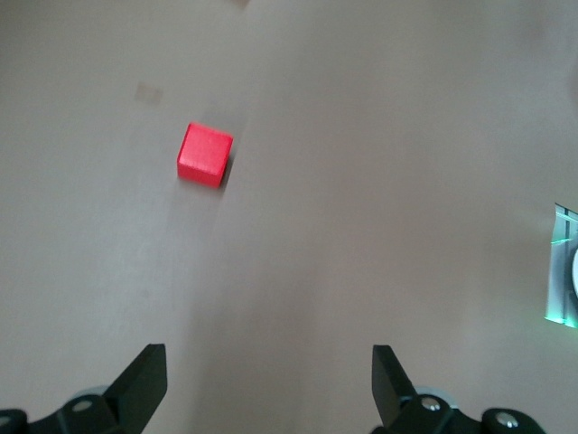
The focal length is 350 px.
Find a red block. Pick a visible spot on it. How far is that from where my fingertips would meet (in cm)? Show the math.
Where the fingertips would meet: pixel (270, 353), depth: about 16.4 cm
Red block: pixel (205, 148), depth: about 37.1 cm
Ahead = object depth - fingertip depth = 37.1 - 16.4 = 20.7 cm
Right of the fingertips: about -8.1 cm
Down from the fingertips: about -13.9 cm
Total distance = sqrt(ahead^2 + right^2 + down^2) = sqrt(20.7^2 + (-8.1)^2 + (-13.9)^2) = 26.2 cm
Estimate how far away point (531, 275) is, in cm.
52.6
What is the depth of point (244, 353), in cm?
38.3
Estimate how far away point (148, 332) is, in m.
0.36
